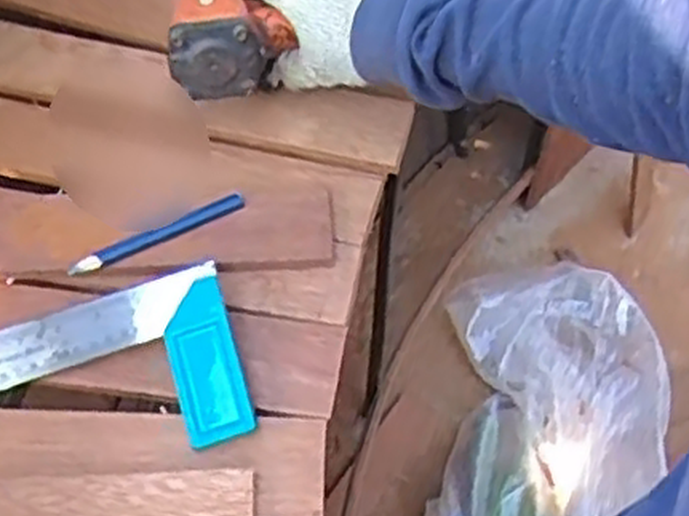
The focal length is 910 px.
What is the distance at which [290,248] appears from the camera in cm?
61.7

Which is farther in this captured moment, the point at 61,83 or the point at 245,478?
the point at 61,83

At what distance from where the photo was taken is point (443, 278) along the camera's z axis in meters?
1.55

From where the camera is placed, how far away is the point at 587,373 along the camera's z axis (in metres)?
1.45

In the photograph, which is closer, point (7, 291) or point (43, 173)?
point (7, 291)

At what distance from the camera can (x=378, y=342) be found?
4.744ft

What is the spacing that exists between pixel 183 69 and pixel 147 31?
16.3 cm

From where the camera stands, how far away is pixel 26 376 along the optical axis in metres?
0.57

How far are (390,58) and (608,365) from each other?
3.315 feet

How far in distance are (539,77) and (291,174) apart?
0.691 ft

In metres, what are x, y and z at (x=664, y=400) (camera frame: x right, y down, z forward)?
(0.514, 0.228, 1.463)

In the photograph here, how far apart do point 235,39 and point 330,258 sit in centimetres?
16.0

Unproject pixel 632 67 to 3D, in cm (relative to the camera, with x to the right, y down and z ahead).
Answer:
(15.1, -9.9, 47.3)

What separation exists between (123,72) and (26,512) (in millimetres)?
352

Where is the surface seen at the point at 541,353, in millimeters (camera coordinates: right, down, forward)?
(314, 153, 1454)

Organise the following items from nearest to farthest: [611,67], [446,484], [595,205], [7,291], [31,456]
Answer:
[611,67] < [31,456] < [7,291] < [446,484] < [595,205]

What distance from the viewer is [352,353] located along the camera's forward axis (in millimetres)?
1487

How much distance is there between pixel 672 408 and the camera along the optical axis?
1.47 meters

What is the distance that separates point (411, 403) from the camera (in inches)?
58.16

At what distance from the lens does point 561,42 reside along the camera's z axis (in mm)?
503

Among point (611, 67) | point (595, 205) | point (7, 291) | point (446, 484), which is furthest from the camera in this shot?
point (595, 205)

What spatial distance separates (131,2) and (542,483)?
3.009 ft

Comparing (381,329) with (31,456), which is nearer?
(31,456)
